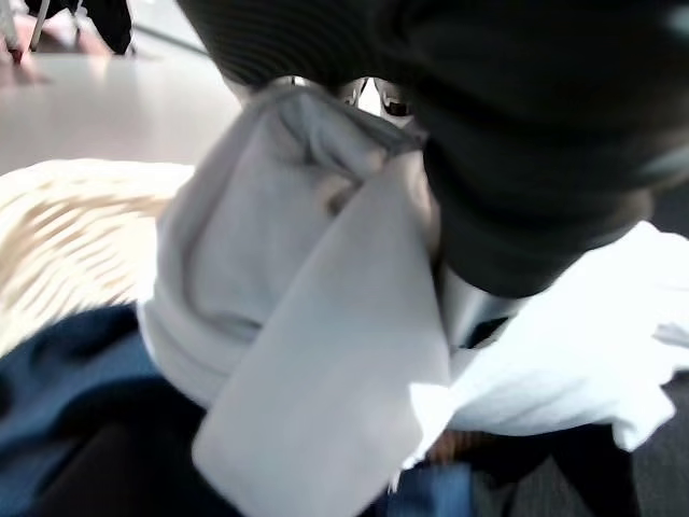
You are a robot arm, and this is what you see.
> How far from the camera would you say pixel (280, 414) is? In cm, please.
It's 8.3 centimeters away.
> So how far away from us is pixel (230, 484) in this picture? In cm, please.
It's about 8.5 centimeters away.
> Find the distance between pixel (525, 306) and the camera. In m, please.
I'd say 0.087 meters.
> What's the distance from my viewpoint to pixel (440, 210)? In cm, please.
Around 6.9 centimeters.
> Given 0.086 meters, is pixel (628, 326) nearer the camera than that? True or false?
false
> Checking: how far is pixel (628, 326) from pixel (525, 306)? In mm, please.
It comes to 63 millimeters.
